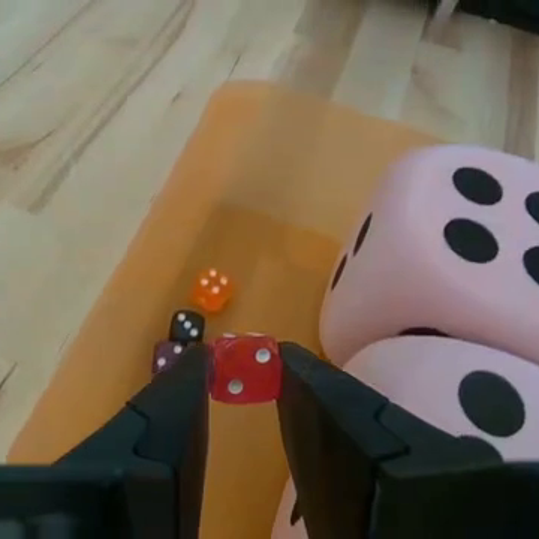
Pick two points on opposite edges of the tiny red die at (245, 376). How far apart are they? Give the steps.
Physical span ≈ 1.4 cm
Edges: (245, 336), (245, 403)
Apparent span = 403 - 336 = 67 px
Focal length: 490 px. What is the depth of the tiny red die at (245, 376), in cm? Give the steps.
Distance = focal length · physical span / apparent span = 490 · 1.4 / 67 = 10.2 cm
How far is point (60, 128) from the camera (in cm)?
27.6
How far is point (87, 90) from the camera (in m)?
0.29
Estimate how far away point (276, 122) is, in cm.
21.8
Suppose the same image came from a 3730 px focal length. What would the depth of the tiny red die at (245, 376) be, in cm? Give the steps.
Distance = focal length · physical span / apparent span = 3730 · 1.4 / 67 = 77.9 cm
